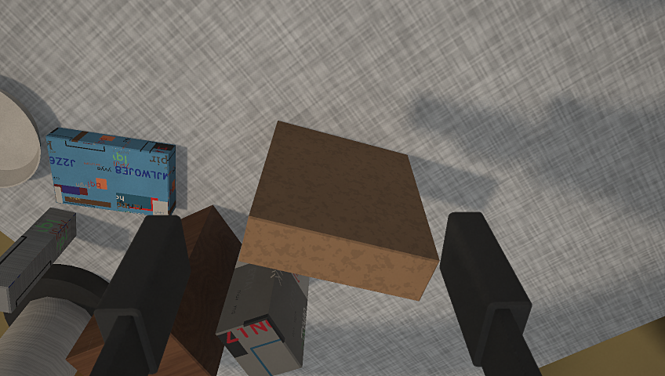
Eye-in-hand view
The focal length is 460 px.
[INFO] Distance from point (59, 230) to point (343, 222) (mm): 218mm
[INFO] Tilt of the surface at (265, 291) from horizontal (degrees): 90 deg
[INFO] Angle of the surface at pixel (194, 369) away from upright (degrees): 90 deg
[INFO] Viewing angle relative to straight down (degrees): 30 deg
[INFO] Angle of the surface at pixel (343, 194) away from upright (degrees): 0 deg
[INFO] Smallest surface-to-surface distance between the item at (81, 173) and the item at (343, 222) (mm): 63mm
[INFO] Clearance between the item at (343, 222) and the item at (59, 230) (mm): 152mm
